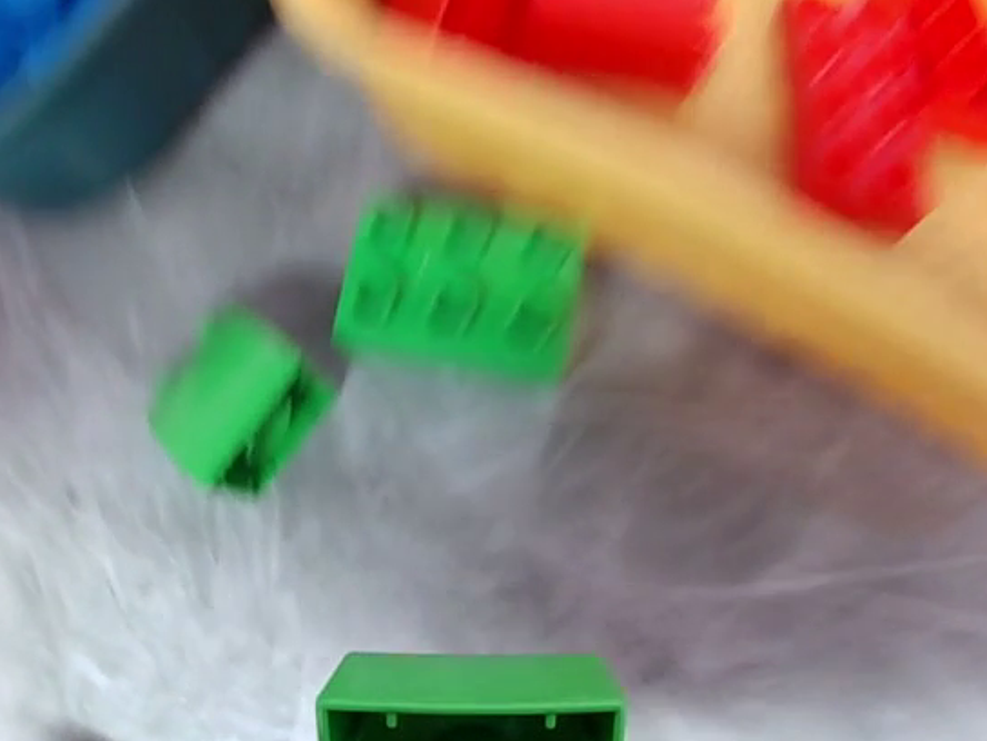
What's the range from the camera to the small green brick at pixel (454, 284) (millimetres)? 153mm
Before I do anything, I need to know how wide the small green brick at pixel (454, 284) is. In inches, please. 1.9in
